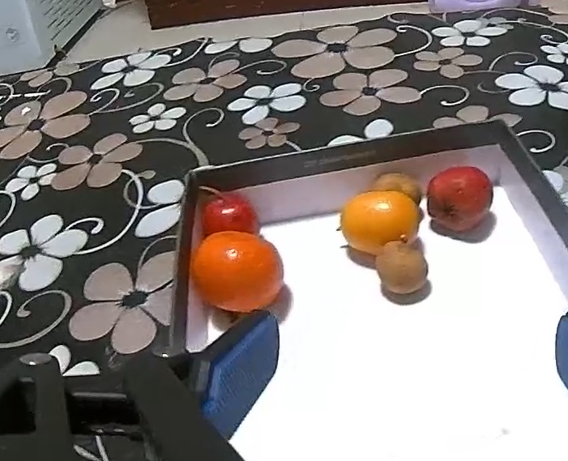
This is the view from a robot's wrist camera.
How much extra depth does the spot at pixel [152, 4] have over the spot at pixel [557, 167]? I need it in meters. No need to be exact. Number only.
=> 1.5
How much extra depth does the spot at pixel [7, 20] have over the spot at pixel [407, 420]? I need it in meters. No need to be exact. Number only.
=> 1.4
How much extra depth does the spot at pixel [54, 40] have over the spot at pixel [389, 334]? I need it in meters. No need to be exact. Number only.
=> 1.5
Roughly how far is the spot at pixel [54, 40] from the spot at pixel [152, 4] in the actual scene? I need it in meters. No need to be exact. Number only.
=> 0.3
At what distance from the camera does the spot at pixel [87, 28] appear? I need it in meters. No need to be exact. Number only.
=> 2.0
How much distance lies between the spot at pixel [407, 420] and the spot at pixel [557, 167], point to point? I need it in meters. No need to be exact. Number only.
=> 0.2
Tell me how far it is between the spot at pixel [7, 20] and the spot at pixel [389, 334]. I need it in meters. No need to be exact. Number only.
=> 1.8
